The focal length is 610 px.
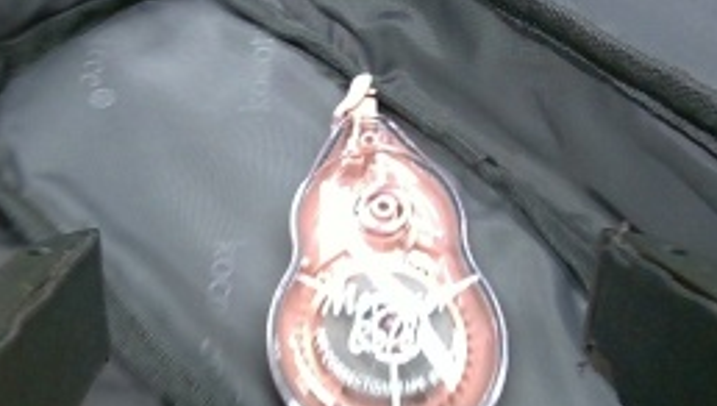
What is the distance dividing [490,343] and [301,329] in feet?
0.147

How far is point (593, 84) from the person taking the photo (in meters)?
0.145

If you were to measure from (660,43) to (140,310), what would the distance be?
13.3cm

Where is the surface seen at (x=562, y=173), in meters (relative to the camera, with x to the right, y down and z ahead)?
(0.050, -0.007, 0.157)

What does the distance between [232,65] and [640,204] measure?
115 mm

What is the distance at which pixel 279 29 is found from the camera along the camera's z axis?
182 millimetres

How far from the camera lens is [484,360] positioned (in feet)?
0.474

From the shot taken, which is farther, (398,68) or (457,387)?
(398,68)

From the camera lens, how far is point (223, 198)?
15.8 centimetres

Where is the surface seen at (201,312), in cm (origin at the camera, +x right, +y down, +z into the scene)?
(-3.8, 2.7, 14.4)

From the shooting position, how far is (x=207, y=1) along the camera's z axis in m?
0.188

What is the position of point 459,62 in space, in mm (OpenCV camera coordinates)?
(26, -37, 164)

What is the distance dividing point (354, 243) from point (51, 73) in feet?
0.337

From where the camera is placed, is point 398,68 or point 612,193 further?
point 398,68

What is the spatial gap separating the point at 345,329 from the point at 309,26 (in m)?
0.092

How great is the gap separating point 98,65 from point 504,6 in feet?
0.376

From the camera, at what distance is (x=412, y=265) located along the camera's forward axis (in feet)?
0.497

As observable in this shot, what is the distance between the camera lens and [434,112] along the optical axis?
0.169 m

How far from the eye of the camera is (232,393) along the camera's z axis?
13.8cm

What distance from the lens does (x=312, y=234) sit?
15.4 centimetres

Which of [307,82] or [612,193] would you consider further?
[307,82]
